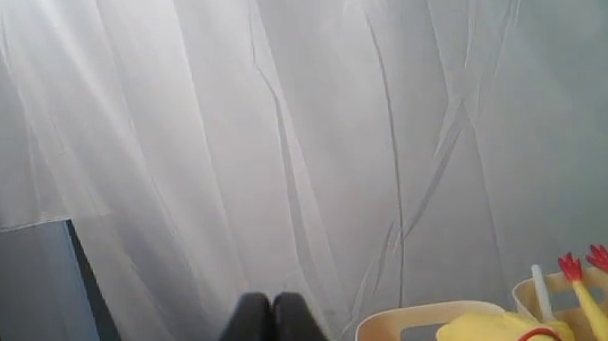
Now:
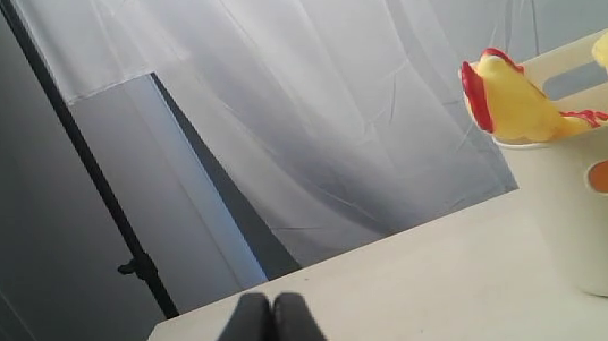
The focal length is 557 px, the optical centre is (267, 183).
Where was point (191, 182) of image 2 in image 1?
[74, 324]
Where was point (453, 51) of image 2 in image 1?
[336, 272]
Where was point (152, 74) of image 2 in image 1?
[68, 221]
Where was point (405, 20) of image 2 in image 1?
[304, 237]
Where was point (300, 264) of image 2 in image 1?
out of view
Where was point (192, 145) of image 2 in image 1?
[86, 289]
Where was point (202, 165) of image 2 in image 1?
[91, 310]
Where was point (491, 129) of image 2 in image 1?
out of view
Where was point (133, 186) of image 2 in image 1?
[13, 316]
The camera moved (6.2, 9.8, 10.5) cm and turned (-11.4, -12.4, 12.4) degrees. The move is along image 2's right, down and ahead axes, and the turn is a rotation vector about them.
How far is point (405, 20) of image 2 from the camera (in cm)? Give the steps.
In image 1: (304, 237)
Lens distortion: small
Corrected for the turn = (304, 237) rotated by (11.4, 12.4, -12.4) degrees = (428, 103)
Parallax in y = 103 - 20 = 83 px
Pixels from centre = 103 - 183 = -80 px
Depth = (focal length * move down - pixels from centre * move ahead) / parallax = (557 * 9.8 - (-80) * 10.5) / 83 = (5458.6 - (-840)) / 83 = 6298.6 / 83 = 75.9 cm
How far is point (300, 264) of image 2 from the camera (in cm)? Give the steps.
In image 1: out of view, so can't triangulate
Estimated depth ≈ 105.6 cm
